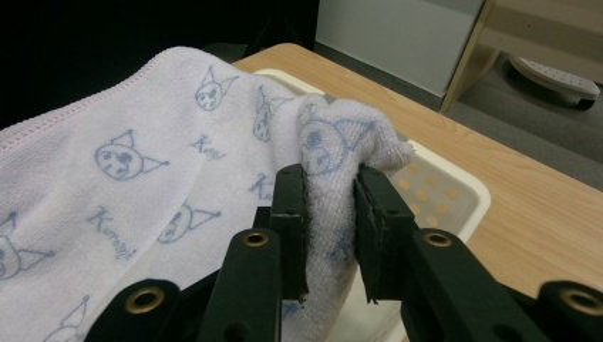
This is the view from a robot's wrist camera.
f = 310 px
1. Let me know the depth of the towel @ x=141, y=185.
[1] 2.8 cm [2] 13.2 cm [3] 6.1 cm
2
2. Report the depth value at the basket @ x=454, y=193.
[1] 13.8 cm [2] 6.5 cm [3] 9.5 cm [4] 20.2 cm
4
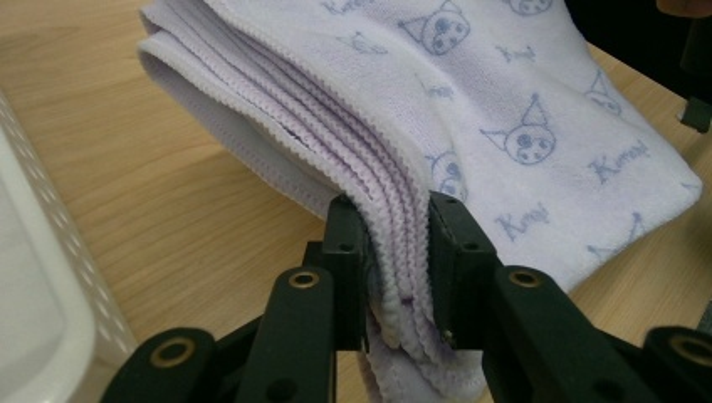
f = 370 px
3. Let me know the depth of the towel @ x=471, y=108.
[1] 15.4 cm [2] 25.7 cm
1
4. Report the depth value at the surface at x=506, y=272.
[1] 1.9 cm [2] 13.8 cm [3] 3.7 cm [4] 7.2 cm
4
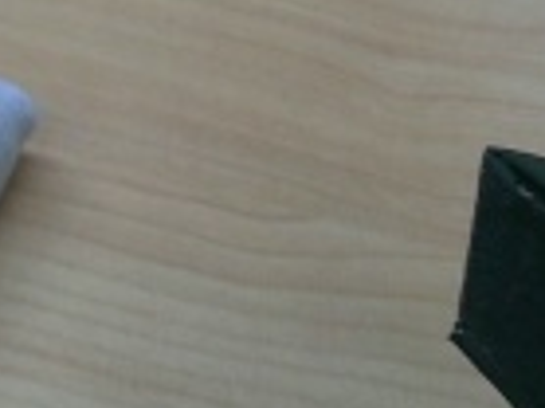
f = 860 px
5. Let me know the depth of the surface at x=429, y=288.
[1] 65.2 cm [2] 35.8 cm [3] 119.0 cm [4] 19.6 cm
4
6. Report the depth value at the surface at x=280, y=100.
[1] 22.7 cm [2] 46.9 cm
1
